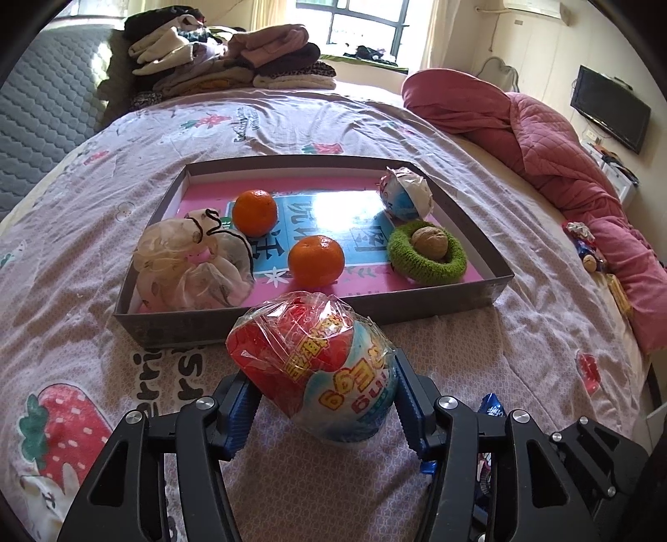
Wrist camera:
point (468, 296) range from camera: 17.6 centimeters
3D distance between point (437, 304) and the tray seen at (492, 287): 5.7 centimeters
the tray seen at (492, 287) distance to camera: 17.9 centimeters
point (536, 259) distance to camera: 25.9 centimeters
camera range to point (295, 111): 51.3 centimeters
